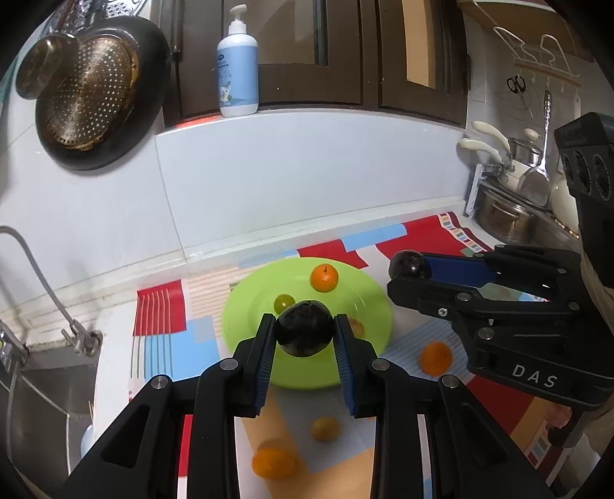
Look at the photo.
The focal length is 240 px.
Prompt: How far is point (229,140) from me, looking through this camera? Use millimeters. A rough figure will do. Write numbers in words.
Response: two hundred eighty-five millimetres

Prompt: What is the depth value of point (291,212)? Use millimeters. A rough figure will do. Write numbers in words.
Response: three hundred ninety millimetres

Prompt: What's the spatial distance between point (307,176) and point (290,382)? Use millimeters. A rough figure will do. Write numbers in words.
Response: two hundred ninety-nine millimetres

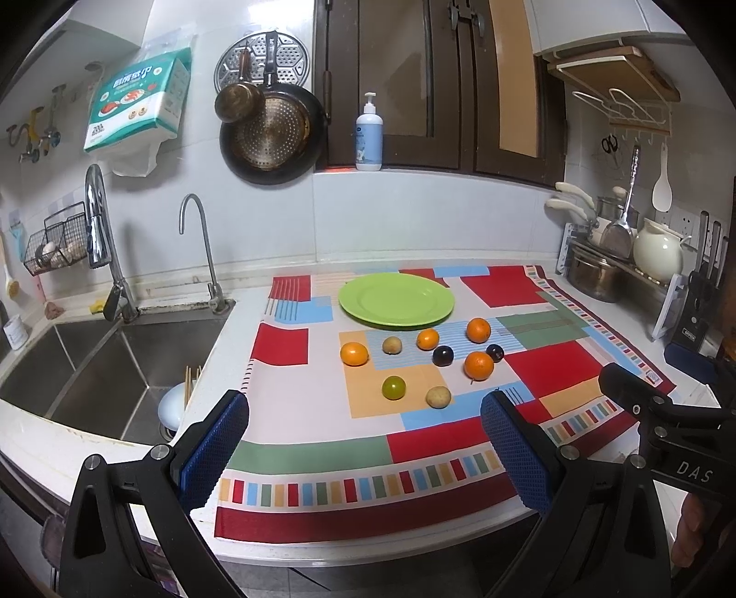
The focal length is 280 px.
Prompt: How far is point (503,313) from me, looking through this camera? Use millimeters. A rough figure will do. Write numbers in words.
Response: five hundred sixteen millimetres

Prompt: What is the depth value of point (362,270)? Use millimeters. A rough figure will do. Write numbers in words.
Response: six hundred forty-eight millimetres

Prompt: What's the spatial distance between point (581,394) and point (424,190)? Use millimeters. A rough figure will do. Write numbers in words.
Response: five hundred nineteen millimetres

